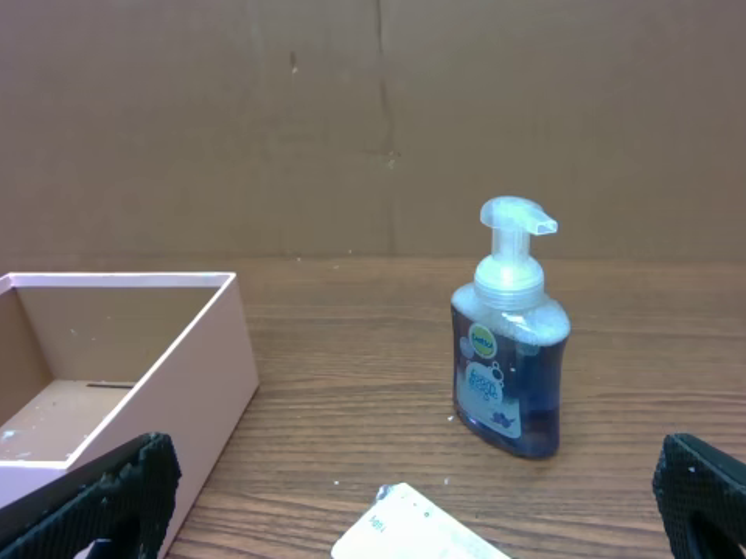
Would taping a card over the left half of the image leave the bottle @ column 508, row 319 mostly uncovered?
Answer:
Yes
Would you agree or disagree with calling it a mistake to say the bottle @ column 508, row 319 is left of the gripper from the camera's view?
Answer:
Agree
